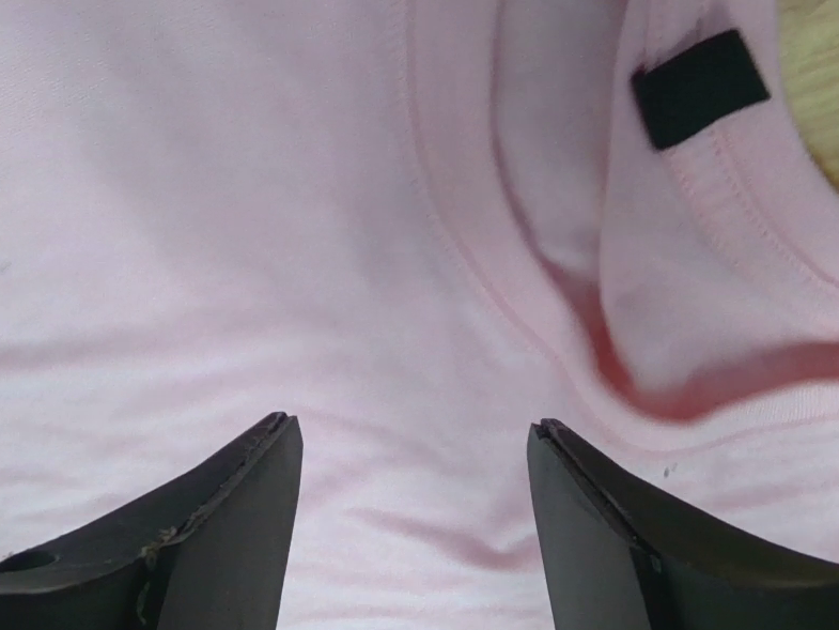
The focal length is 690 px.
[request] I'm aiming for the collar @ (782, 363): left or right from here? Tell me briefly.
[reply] For alignment with the collar @ (782, 363), the direction of travel is right.
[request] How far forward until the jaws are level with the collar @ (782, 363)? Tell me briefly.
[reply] The along-axis distance from the fingertips to the collar @ (782, 363) works out to 1.5 cm.
